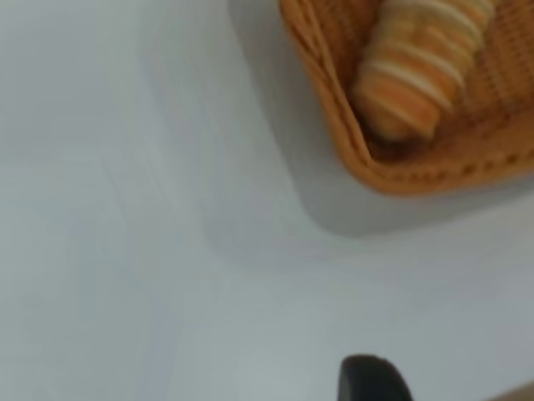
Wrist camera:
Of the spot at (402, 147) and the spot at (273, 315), the spot at (273, 315) is lower.
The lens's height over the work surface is 0.51 m.
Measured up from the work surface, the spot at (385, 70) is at 0.06 m.
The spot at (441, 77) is 0.06 m above the work surface.
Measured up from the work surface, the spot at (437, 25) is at 0.07 m.
